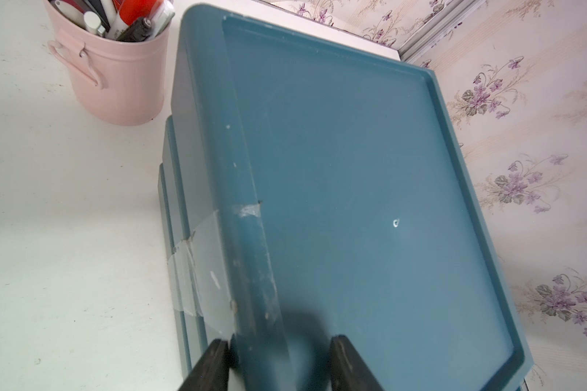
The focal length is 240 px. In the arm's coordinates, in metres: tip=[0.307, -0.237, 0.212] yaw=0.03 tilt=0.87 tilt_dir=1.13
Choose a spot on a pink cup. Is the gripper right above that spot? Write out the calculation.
Pink cup: at (118, 71)
Spot straight below the gripper: (280, 348)
Offset right in the picture: about -0.092 m
Offset up in the picture: about 0.192 m
Picture right, in the arm's axes = (cos(yaw), sin(yaw)) = (cos(0.03), sin(0.03)) = (1.000, 0.030)
Picture up, in the arm's axes = (-sin(yaw), cos(yaw)) = (-0.030, 1.000)
Move = offset right * picture right + offset up * picture up = -0.092 * (1.000, 0.030) + 0.192 * (-0.030, 1.000) = (-0.098, 0.189) m
Target = tip + move = (0.307, -0.237) + (-0.098, 0.189) = (0.209, -0.048) m
Distance to move = sqrt((-0.098)^2 + 0.189^2) = 0.213 m
Lined up (within 0.02 m)? 0.213 >= 0.02, so no
